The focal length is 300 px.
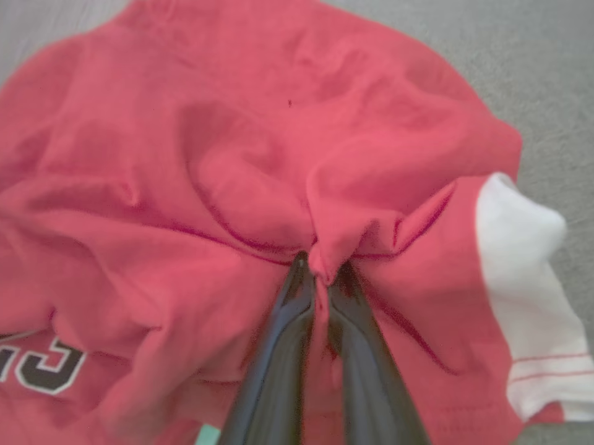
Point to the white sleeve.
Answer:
[529, 296]

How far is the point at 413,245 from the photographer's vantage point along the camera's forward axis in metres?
0.087

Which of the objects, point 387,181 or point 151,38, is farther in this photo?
point 151,38

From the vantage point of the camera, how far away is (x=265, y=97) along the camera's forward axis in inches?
5.39

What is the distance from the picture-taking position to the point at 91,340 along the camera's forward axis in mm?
97

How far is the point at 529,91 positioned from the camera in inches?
5.39

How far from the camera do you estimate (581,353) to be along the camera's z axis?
0.080 meters

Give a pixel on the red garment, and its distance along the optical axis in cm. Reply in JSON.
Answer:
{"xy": [202, 155], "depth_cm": 11.1}

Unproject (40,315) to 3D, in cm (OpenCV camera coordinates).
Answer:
(-8.5, 3.1, 10.2)

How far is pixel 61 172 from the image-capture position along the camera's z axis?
102 mm

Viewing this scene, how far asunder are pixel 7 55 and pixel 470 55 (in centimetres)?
128.5

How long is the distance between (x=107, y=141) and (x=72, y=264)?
4.1 cm

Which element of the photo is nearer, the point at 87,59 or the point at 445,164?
the point at 445,164

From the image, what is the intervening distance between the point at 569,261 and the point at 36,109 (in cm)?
19.9

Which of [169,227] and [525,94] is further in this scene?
[525,94]

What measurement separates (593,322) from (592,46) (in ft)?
0.497

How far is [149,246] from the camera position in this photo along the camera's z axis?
9.6 cm

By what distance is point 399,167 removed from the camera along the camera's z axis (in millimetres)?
96

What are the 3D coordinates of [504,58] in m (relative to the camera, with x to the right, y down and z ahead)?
(0.108, -0.086, 0.151)
